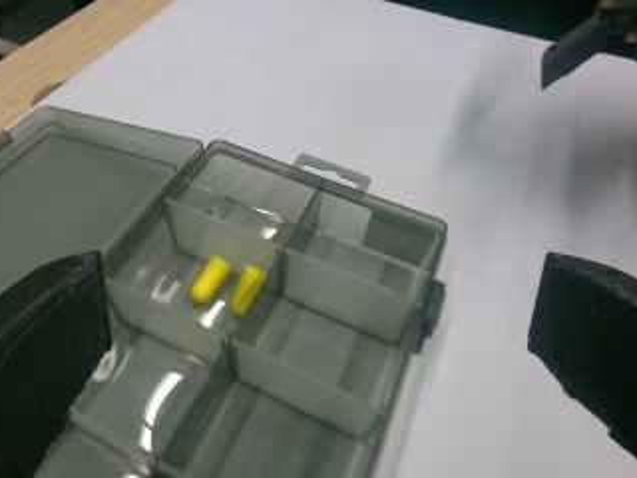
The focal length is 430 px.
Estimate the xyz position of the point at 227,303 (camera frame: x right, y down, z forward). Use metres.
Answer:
(-0.046, 0.033, 0.217)

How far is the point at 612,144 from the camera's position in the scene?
0.33 metres

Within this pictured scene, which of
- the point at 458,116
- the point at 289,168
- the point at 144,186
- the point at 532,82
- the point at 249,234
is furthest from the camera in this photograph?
the point at 532,82

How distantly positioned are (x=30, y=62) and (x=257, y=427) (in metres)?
0.38

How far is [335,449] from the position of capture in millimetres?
185

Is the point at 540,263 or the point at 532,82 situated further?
the point at 532,82

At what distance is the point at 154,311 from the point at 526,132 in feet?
0.96

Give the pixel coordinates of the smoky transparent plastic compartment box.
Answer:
(327, 299)

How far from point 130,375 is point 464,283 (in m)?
0.18

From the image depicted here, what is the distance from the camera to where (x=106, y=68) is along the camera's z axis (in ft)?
1.09

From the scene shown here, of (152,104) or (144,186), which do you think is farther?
(152,104)

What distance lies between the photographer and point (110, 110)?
0.30 meters

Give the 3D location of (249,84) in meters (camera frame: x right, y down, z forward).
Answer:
(-0.054, -0.121, 0.336)

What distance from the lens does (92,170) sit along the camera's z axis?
0.25 metres

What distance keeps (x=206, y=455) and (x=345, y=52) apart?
12.82 inches

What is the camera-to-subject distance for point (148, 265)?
0.22m

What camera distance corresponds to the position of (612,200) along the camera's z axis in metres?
0.30

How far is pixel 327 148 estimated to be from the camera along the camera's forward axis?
0.30 metres
